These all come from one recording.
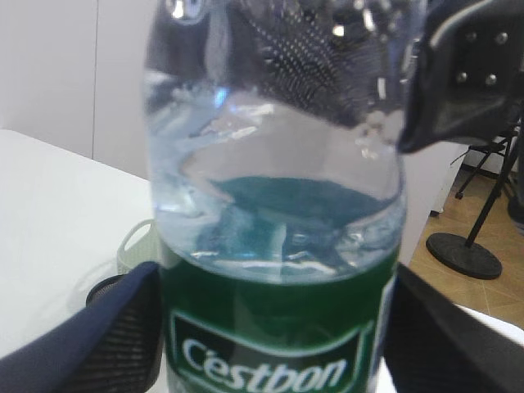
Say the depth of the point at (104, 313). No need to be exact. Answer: 0.09 m or so.
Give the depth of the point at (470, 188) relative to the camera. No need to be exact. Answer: That's 3.53 m.
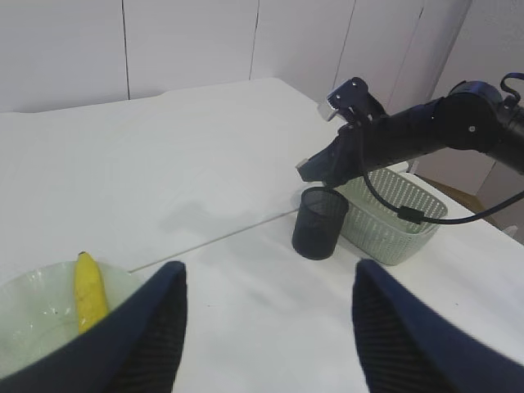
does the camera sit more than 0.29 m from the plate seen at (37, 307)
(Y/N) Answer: Y
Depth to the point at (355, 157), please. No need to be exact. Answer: That's 0.57 m.
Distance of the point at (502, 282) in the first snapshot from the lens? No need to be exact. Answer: Around 2.24 m.
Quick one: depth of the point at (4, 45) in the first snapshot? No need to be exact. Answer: It's 0.93 m away.
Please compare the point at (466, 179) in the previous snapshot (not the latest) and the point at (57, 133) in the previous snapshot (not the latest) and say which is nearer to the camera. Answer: The closer one is the point at (57, 133) in the previous snapshot (not the latest).
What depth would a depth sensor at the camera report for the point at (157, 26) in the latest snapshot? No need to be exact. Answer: The camera is 1.06 m from the point at (157, 26) in the latest snapshot.
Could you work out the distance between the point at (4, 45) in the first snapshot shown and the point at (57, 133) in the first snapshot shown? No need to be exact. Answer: Looks like 0.29 m.
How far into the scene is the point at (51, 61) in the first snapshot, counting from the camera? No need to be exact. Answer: Roughly 1.06 m from the viewpoint.
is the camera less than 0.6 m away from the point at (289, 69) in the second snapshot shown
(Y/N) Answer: N
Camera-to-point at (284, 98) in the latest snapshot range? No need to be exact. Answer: Roughly 1.24 m.
